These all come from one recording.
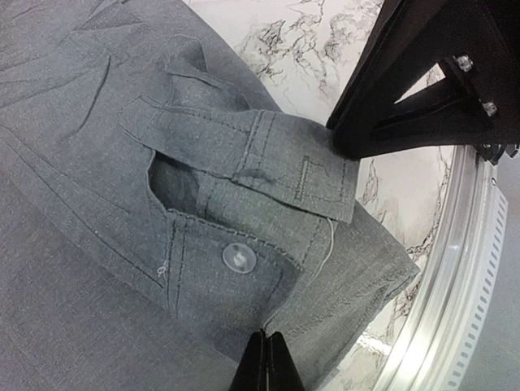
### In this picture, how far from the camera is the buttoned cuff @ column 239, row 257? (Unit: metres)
0.090

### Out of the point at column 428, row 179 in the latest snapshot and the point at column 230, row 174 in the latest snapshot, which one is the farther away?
point at column 428, row 179 in the latest snapshot

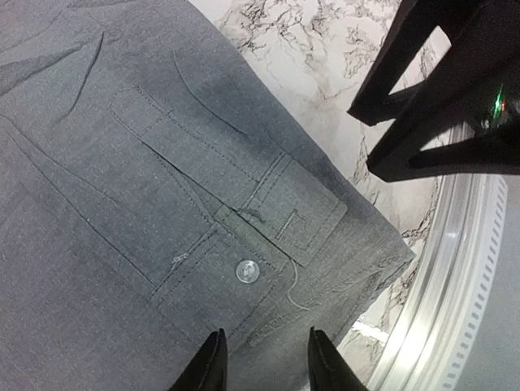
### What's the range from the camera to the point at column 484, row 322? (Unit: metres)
0.206

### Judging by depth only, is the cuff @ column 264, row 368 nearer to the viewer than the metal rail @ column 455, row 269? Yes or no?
Yes.

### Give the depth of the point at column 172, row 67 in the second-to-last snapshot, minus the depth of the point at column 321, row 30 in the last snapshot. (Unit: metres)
-0.029

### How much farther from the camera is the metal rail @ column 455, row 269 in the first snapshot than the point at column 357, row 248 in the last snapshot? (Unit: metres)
0.057

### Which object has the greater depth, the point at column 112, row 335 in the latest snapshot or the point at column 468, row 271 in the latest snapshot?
point at column 468, row 271 in the latest snapshot

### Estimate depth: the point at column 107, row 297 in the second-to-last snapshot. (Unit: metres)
0.137

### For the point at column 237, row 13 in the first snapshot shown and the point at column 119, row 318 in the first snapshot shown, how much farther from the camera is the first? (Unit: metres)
0.065

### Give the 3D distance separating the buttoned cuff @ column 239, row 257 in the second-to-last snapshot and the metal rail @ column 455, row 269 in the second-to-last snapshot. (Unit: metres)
0.229

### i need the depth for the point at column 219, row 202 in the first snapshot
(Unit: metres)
0.096

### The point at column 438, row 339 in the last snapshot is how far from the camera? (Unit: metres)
0.184

